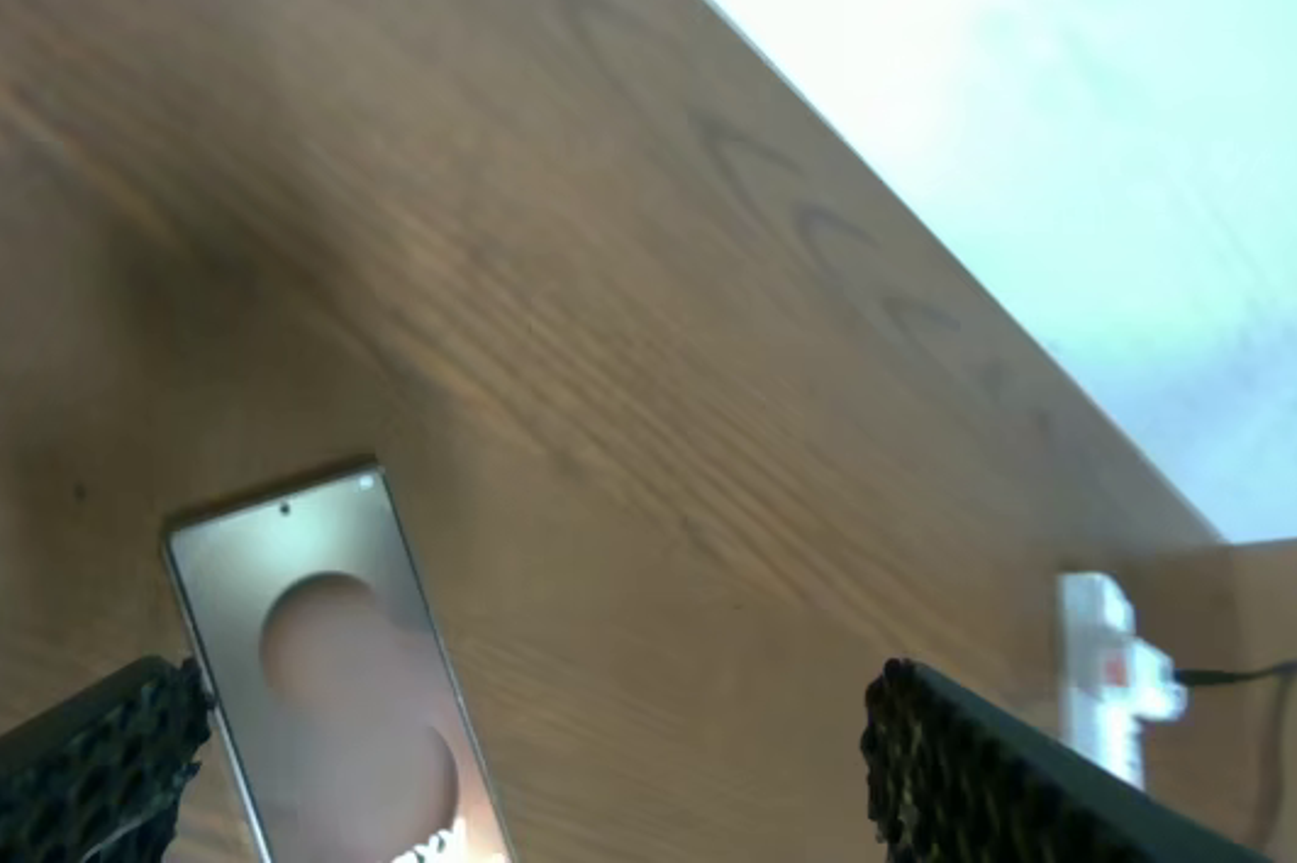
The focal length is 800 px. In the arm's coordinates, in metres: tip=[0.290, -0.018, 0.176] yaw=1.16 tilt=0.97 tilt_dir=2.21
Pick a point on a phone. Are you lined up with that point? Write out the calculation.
Phone: pixel (354, 756)
Spot straight below the gripper: (165, 701)
Offset right in the image ≈ 0.059 m
Offset up in the image ≈ -0.016 m
Image right, in the arm's axes = (cos(yaw), sin(yaw)) = (cos(1.16), sin(1.16)) = (0.399, 0.917)
Image up, in the arm's axes = (-sin(yaw), cos(yaw)) = (-0.917, 0.399)
Move = offset right × image right + offset up × image up = 0.059 × (0.399, 0.917) + (-0.016) × (-0.917, 0.399) = (0.038, 0.048) m
Target = tip + move = (0.290, -0.018) + (0.038, 0.048) = (0.328, 0.030) m
Distance to move = √(0.038² + 0.048²) = 0.061 m
Lined up (within 0.02 m)? 0.061 ≥ 0.02, so no
